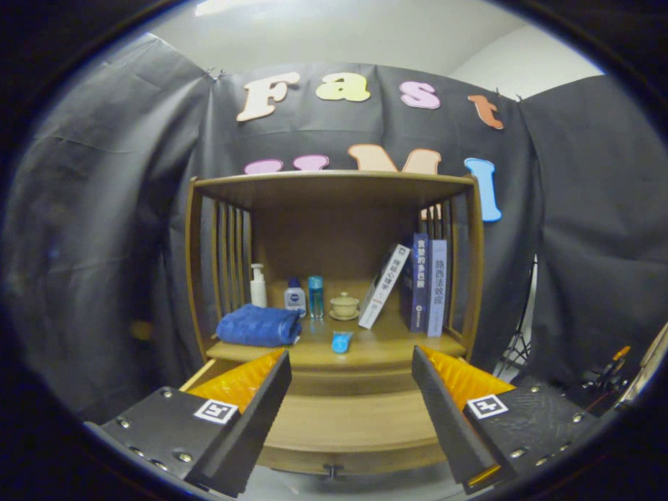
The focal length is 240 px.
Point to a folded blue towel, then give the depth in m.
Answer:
[258,326], 0.445 m

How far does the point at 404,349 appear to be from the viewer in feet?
1.399

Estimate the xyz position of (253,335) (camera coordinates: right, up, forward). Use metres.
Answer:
(-0.166, -0.193, 0.431)

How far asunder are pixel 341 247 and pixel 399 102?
32.59 inches

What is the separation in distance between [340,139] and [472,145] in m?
0.597

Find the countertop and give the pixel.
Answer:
(390, 348)

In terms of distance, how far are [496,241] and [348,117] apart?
835 millimetres

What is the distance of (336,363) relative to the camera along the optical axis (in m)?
0.385

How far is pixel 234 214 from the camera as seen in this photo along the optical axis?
0.576m

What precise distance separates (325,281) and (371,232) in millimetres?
229

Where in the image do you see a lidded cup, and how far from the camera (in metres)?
(344,306), 0.616 metres

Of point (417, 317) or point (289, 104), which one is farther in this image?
point (289, 104)

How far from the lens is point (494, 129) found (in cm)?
85.7

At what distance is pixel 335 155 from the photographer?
2.632 feet

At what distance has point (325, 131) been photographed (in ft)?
2.669

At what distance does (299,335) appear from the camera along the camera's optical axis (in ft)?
1.713

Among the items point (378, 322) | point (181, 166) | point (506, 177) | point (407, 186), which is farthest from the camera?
point (506, 177)

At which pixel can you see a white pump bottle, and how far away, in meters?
(258, 285), 0.624 meters

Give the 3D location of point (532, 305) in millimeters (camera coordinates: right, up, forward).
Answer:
(1039, -321, 884)

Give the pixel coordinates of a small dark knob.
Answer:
(332, 470)

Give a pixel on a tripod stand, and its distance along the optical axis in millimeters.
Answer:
(520, 346), 948 millimeters

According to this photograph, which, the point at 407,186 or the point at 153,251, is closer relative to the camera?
the point at 407,186

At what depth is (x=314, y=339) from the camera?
1.647 ft
